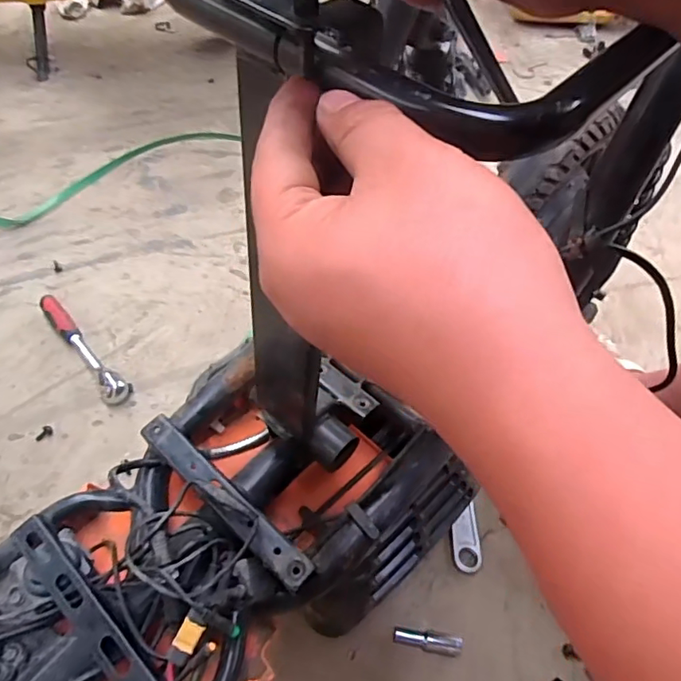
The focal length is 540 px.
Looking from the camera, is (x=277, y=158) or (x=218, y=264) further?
(x=218, y=264)

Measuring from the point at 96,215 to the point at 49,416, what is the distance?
0.437 metres

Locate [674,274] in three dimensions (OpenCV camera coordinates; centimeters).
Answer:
(65.7, -12.9, 105.7)

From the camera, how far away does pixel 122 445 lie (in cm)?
76.3

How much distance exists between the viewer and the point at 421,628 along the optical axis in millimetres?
644

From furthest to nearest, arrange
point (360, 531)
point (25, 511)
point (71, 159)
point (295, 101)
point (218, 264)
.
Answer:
point (71, 159), point (218, 264), point (25, 511), point (360, 531), point (295, 101)

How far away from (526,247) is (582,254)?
25.0 cm

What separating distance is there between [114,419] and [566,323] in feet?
2.533

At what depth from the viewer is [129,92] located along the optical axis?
1299mm

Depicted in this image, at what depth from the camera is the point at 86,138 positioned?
1.185m

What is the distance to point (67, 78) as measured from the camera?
131.3cm

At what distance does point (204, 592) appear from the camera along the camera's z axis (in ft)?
1.250

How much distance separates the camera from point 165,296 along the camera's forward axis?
0.928 metres

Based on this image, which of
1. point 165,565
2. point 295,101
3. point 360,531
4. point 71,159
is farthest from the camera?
point 71,159

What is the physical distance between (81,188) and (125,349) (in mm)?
416

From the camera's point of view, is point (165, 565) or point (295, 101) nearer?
point (295, 101)

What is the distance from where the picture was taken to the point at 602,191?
34.8 centimetres

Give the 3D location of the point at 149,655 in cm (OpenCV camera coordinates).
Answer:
(-13.7, 22.6, 38.4)

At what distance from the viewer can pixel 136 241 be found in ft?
3.278

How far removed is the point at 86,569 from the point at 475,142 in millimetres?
423

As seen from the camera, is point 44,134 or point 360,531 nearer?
point 360,531

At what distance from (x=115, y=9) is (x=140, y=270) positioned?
42.25 inches

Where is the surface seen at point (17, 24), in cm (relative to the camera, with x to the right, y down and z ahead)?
(-86.2, -84.5, 143.5)
